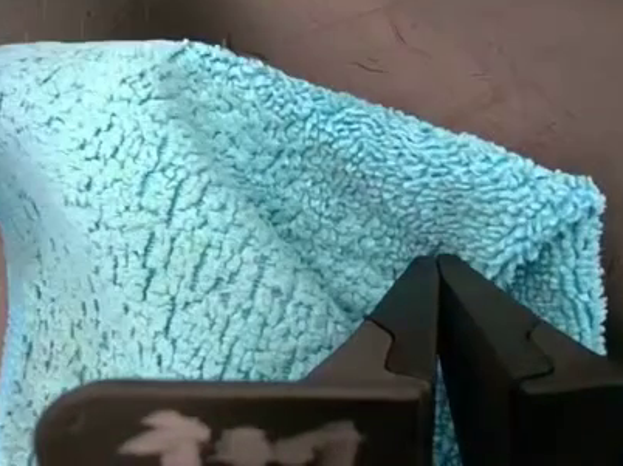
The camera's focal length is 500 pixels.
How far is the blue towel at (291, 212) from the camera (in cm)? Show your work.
True size ~ 12.8 cm
Edge pixels: (6, 256), (558, 172)
Size in the image = sqrt((558 - 6)**2 + (256 - 172)**2) = 558 px
Distance from the camera = focal length * true size / size in the image = 500 * 12.8 / 558 = 11.5 cm
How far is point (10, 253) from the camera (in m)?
0.12
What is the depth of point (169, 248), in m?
0.11
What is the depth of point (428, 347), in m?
0.07
